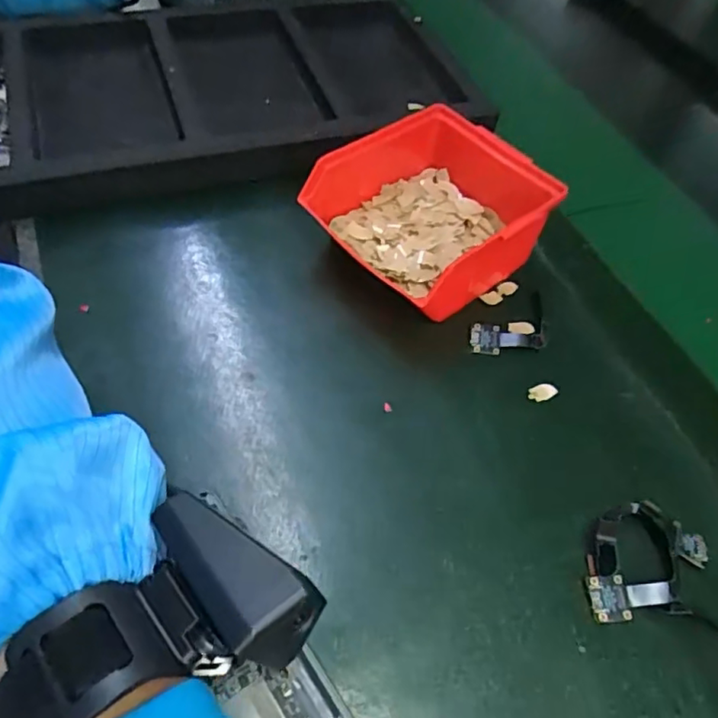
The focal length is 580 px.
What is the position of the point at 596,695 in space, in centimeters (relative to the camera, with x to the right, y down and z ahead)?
(10.8, 15.3, 26.5)

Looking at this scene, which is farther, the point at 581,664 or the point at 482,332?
the point at 482,332

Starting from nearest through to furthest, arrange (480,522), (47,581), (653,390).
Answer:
(47,581) → (480,522) → (653,390)

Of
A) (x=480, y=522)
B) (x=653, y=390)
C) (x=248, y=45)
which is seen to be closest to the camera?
(x=480, y=522)

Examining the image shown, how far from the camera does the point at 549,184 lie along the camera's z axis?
1.238 feet

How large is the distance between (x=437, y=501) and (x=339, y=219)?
8.08 inches

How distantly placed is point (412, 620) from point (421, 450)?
92 mm

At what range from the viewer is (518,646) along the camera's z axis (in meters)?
0.274

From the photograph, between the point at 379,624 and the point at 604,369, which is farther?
the point at 604,369

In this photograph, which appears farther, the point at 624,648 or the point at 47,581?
the point at 624,648

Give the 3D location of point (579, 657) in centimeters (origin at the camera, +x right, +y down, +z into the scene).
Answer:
(10.3, 14.0, 27.3)

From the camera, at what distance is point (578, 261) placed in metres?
0.418

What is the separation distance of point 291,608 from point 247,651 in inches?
0.72

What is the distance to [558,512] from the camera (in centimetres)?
31.6

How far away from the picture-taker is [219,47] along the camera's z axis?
51.9 cm

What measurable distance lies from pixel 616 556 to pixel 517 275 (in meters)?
0.195

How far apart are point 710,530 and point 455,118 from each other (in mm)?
304

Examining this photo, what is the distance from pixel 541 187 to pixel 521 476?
0.190m

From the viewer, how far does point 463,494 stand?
1.047ft

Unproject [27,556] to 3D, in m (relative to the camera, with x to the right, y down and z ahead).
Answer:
(-0.102, 0.060, 0.178)

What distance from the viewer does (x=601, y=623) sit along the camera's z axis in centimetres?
28.2

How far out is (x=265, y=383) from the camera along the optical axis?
0.371 meters

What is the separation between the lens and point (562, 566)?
0.297 meters
